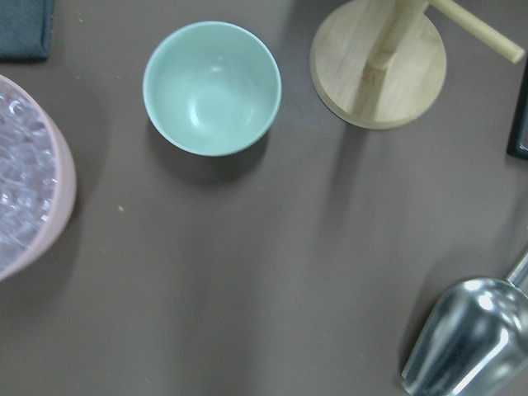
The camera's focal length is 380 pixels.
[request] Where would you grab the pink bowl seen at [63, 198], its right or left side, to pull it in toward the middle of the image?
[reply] Right.
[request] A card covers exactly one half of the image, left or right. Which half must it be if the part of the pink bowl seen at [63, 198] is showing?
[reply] Right.
